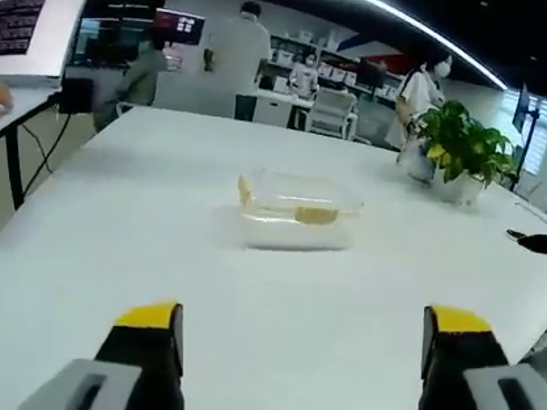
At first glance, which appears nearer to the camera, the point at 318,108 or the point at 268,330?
the point at 268,330

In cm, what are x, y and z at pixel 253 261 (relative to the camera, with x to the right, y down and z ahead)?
(-2.7, 7.2, 35.1)

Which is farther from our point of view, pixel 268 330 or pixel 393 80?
pixel 393 80

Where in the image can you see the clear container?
(292, 222)

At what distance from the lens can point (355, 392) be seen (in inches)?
7.87

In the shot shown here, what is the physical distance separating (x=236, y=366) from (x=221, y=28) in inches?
105.82

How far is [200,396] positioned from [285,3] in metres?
5.869

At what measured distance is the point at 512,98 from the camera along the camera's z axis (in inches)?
150.68

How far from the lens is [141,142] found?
646mm

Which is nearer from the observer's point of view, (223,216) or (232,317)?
(232,317)

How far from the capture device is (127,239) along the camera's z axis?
32.3 centimetres

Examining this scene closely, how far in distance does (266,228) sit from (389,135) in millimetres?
1786

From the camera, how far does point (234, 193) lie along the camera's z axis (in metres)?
0.515

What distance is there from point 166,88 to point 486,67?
589.0cm

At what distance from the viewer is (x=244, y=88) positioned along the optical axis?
7.961 ft

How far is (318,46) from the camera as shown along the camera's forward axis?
490.6cm

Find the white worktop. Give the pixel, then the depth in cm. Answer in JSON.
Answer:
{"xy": [283, 313], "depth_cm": 28.0}

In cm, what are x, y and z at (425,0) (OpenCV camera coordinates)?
(212.6, -291.6, 269.9)

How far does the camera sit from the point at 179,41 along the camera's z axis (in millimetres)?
2640
